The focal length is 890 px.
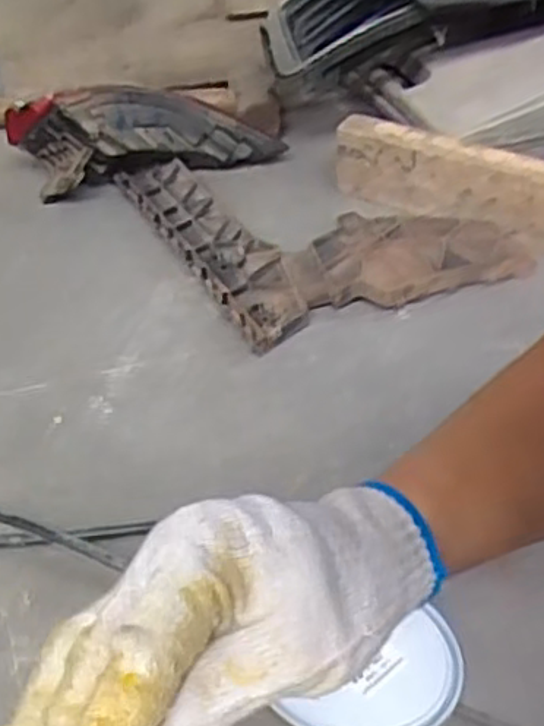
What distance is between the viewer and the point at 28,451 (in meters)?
0.799

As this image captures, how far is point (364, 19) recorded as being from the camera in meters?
1.127

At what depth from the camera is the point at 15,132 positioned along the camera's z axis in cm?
116.9

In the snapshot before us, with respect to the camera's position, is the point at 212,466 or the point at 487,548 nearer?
the point at 487,548

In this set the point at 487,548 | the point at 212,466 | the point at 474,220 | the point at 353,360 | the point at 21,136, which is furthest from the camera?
the point at 21,136

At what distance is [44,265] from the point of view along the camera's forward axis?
3.357ft

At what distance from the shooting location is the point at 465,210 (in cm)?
107.6

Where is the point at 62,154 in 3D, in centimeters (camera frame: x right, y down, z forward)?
(-27.7, -27.4, 116.3)

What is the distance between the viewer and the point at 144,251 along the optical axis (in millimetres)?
1059

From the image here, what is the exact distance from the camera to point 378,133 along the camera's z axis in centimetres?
109.9

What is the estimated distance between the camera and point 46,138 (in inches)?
45.04

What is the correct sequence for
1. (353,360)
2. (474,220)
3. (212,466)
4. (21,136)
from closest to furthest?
1. (212,466)
2. (353,360)
3. (474,220)
4. (21,136)

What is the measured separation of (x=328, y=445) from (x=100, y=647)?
539mm

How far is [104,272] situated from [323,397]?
0.317 meters

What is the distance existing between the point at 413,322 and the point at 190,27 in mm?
702

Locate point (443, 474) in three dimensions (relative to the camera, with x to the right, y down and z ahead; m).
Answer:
(0.067, 0.044, 0.353)

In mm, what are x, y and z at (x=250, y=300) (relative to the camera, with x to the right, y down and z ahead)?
(-24, -66, 949)

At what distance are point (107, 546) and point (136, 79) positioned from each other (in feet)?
3.083

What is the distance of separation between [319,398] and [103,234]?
403mm

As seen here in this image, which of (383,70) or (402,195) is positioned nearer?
(402,195)

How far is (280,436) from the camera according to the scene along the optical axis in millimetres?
813

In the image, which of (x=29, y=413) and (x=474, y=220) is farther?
(x=474, y=220)

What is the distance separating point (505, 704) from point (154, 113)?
2.672 ft
